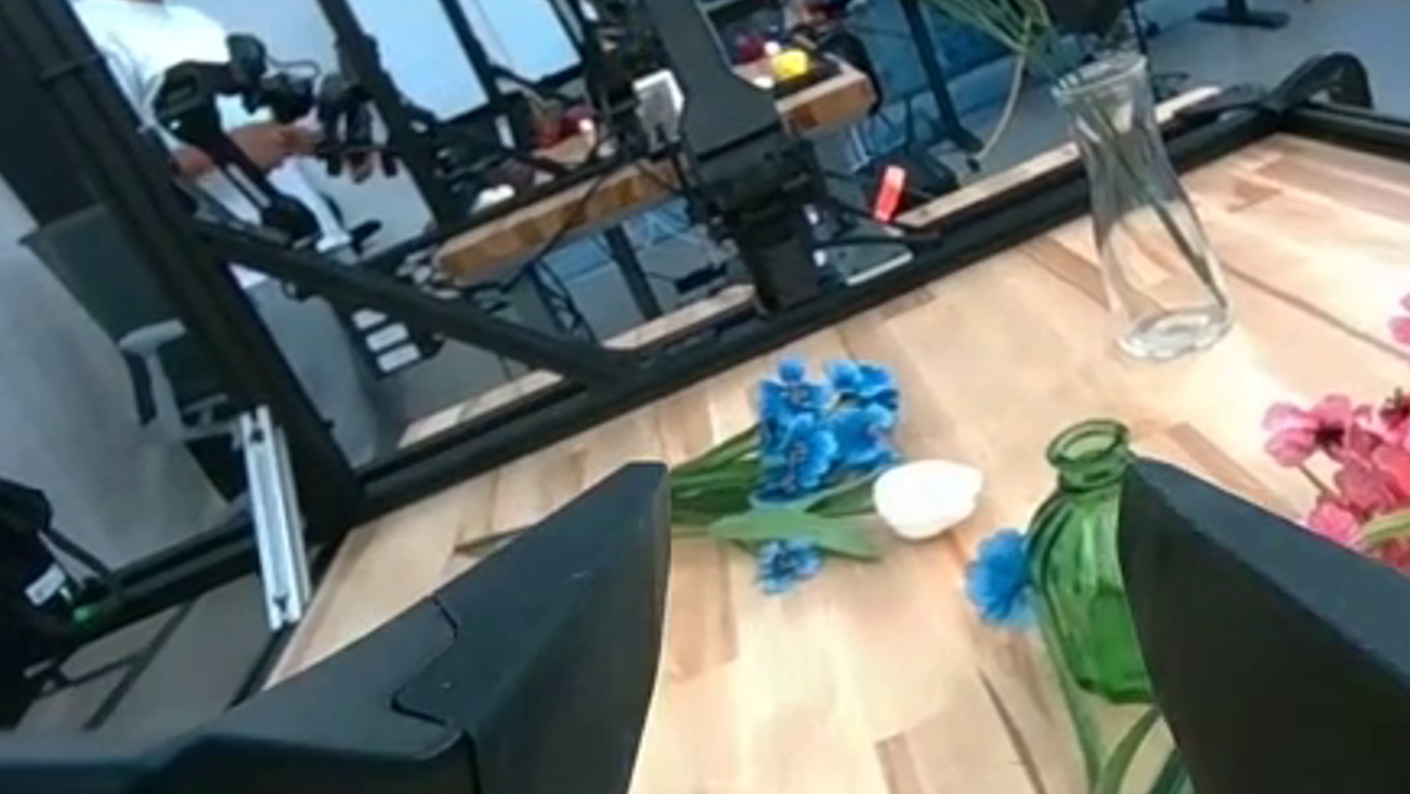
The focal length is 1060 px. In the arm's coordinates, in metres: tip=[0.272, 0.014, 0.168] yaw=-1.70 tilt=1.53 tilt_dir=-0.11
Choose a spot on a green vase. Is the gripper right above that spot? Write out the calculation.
Green vase: at (1087, 552)
Spot straight below the gripper: below the image
Gap right in the image ≈ 0.021 m
Gap up in the image ≈ 0.176 m
Image right, in the arm's axes = (cos(yaw), sin(yaw)) = (cos(-1.70), sin(-1.70)) = (-0.129, -0.992)
Image up, in the arm's axes = (-sin(yaw), cos(yaw)) = (0.992, -0.129)
Move = gap right × image right + gap up × image up = 0.021 × (-0.129, -0.992) + 0.176 × (0.992, -0.129) = (0.172, -0.044) m
New position = tip + move = (0.272, 0.014) + (0.172, -0.044) = (0.444, -0.030) m
Distance to move = √(0.172² + (-0.044)²) = 0.178 m
Lined up (within 0.02 m)? 0.178 ≥ 0.02, so no
